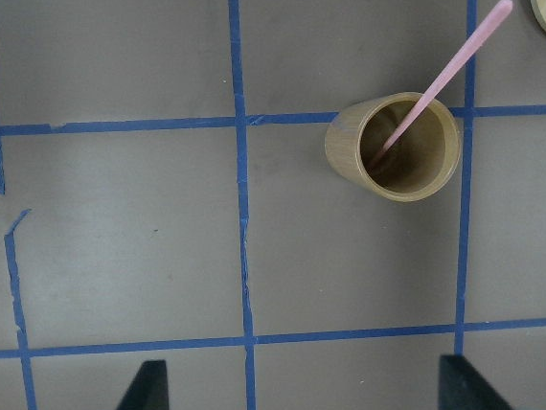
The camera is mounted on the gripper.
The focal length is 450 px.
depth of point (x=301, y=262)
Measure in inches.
19.0 in
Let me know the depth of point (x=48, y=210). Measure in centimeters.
45.7 cm
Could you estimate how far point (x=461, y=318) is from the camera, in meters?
0.505 m
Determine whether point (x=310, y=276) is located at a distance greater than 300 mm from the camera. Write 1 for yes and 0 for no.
1
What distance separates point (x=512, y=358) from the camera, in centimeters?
51.8 cm
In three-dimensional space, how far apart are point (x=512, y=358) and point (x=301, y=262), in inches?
10.8 in
